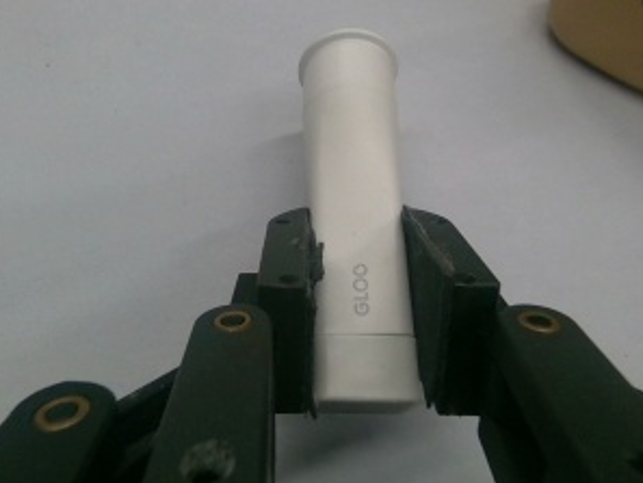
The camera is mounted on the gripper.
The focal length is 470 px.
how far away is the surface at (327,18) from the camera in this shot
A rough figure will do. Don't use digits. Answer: one hundred seventy-seven millimetres
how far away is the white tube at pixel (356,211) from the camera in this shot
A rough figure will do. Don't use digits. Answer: eighty-seven millimetres
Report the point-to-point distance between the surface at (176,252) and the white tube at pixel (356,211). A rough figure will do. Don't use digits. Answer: fifty-five millimetres
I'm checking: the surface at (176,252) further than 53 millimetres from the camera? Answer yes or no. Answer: yes
